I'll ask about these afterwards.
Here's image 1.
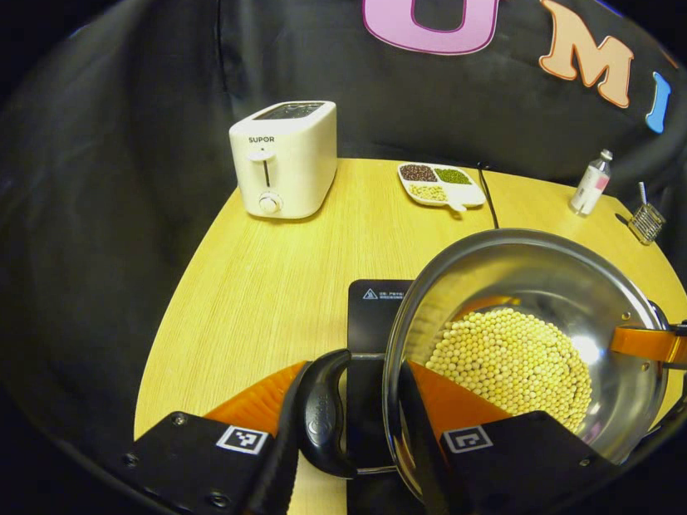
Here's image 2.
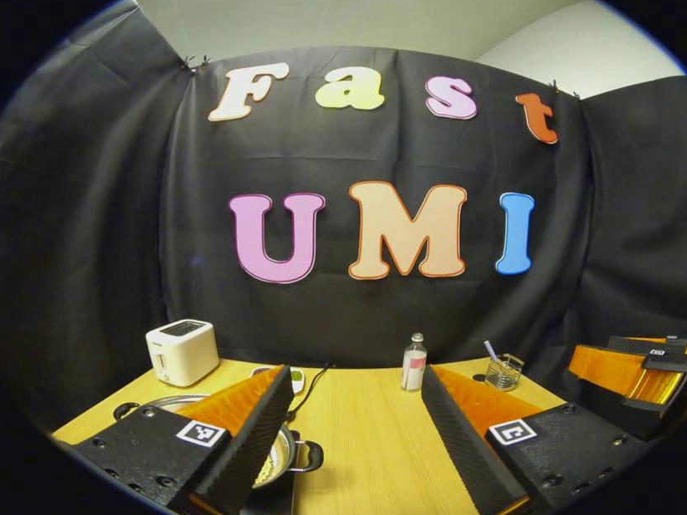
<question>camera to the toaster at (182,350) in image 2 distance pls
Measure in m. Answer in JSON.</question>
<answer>{"estimate_m": 0.543}</answer>
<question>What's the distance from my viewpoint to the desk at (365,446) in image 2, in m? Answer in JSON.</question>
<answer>{"estimate_m": 0.389}</answer>
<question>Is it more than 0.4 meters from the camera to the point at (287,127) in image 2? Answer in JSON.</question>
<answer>{"estimate": true}</answer>
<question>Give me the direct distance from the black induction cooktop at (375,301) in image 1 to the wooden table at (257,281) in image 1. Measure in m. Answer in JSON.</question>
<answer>{"estimate_m": 0.156}</answer>
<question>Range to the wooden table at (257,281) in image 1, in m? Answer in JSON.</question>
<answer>{"estimate_m": 0.317}</answer>
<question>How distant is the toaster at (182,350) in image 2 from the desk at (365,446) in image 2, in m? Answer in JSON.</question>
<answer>{"estimate_m": 0.493}</answer>
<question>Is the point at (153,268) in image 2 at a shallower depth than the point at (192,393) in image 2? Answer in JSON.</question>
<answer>{"estimate": false}</answer>
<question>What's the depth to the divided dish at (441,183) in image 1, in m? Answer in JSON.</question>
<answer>{"estimate_m": 0.457}</answer>
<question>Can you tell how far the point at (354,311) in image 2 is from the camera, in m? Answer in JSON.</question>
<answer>{"estimate_m": 0.762}</answer>
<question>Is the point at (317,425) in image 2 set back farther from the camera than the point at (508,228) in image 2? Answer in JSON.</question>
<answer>{"estimate": false}</answer>
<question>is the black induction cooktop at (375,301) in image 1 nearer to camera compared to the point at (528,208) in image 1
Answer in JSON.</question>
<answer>{"estimate": true}</answer>
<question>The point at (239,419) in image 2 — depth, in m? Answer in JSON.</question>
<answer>{"estimate_m": 0.084}</answer>
